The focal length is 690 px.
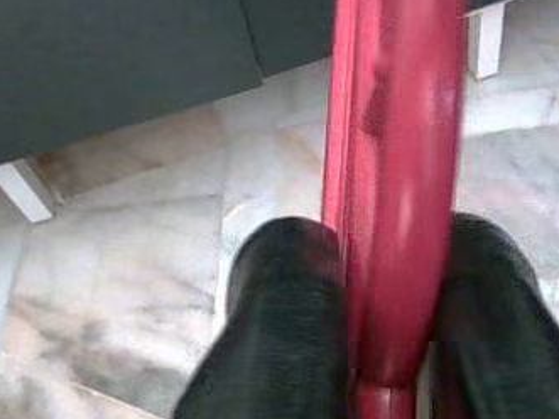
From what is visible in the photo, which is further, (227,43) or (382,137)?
(227,43)

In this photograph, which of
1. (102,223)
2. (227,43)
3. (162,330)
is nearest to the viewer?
(227,43)

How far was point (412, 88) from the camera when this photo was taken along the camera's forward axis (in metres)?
0.065

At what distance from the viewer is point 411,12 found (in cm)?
6.4

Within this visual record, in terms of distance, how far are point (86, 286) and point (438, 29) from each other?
97.2 centimetres

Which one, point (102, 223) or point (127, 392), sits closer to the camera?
point (127, 392)

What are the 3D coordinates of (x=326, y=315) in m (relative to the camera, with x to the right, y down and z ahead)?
(0.005, 0.010, 0.068)

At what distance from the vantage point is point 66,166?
1132mm

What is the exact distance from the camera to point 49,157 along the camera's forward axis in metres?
1.153

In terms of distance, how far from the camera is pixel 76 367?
0.912m

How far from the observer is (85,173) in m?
1.117

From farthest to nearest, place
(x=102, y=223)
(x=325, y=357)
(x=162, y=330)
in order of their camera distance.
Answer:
1. (x=102, y=223)
2. (x=162, y=330)
3. (x=325, y=357)

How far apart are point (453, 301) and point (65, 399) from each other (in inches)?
35.44

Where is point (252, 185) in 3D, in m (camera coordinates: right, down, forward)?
(-0.039, -0.037, 1.039)

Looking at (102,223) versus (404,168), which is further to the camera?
(102,223)

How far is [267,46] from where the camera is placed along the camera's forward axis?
82.6cm

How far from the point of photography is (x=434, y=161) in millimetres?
66

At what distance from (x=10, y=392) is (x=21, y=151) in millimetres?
317

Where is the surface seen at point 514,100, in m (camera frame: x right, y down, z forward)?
(0.366, -0.170, 1.045)

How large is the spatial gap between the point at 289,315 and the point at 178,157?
1.050 meters

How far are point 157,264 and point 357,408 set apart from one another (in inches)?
36.57

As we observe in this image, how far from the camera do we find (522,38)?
1.121 m

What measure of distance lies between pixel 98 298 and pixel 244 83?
36.5cm
